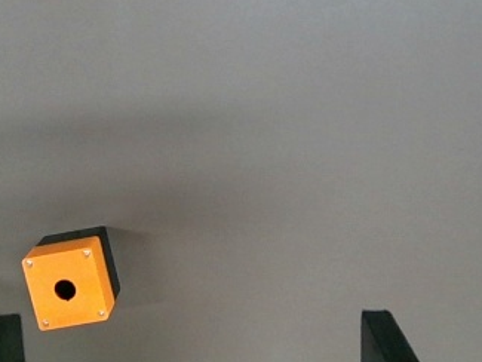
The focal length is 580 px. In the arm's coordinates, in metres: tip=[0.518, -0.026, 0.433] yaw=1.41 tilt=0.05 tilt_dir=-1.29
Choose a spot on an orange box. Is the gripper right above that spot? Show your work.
Orange box: pixel (70, 272)
Spot straight below the gripper: (236, 110)
Offset right in the picture ≈ -0.163 m
Offset up in the picture ≈ -0.149 m
Picture right, in the arm's axes = (cos(yaw), sin(yaw)) = (cos(1.41), sin(1.41)) = (0.160, 0.987)
Picture up, in the arm's axes = (-sin(yaw), cos(yaw)) = (-0.987, 0.160)
Move = offset right * picture right + offset up * picture up = -0.163 * (0.160, 0.987) + (-0.149) * (-0.987, 0.160) = (0.121, -0.185) m
New position = tip + move = (0.518, -0.026) + (0.121, -0.185) = (0.639, -0.211) m
Length of the move = sqrt(0.121^2 + (-0.185)^2) = 0.221 m
Lined up (within 0.02 m)? 0.221 >= 0.02, so no
